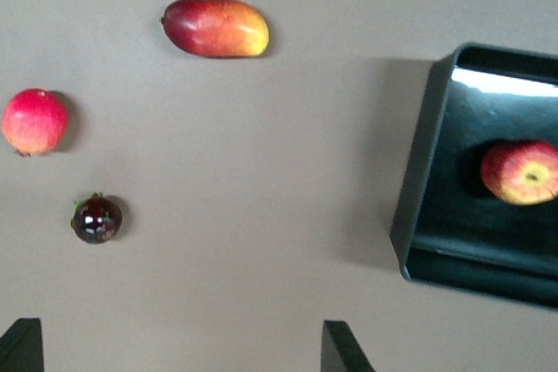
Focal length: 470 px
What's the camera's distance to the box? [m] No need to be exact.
0.57 meters
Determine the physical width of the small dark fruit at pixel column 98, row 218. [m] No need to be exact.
0.06 meters
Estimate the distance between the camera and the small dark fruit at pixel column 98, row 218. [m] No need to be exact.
0.58 meters
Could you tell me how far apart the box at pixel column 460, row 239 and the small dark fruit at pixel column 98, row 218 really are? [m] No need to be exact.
0.44 meters
